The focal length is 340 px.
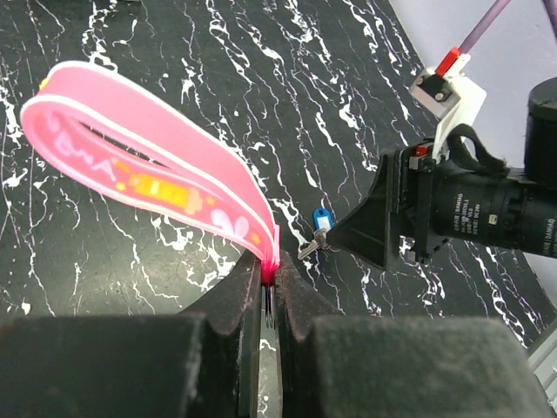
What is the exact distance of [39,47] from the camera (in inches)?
13.39

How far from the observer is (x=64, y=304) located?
28.1 cm

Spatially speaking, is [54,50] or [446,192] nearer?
[446,192]

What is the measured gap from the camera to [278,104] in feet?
1.470

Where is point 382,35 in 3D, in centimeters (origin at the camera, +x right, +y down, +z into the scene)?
(19.5, -31.2, 60.0)

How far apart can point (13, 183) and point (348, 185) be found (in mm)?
364

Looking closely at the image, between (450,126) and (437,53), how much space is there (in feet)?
1.595

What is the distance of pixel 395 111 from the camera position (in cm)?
54.5

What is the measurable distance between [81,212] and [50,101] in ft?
0.855

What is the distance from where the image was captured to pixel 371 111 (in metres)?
0.520

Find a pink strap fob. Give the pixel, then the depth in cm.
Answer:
(147,178), 9.9 cm

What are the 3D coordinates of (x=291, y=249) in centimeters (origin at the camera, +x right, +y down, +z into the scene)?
(2.2, 4.3, 38.7)

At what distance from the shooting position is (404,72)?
59.1 cm

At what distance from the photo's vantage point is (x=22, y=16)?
34.3 cm

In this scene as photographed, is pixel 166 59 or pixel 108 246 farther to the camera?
pixel 166 59

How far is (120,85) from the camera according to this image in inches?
3.37

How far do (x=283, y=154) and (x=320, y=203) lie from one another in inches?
3.00

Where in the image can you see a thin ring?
(270, 305)

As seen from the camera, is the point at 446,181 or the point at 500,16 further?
the point at 500,16
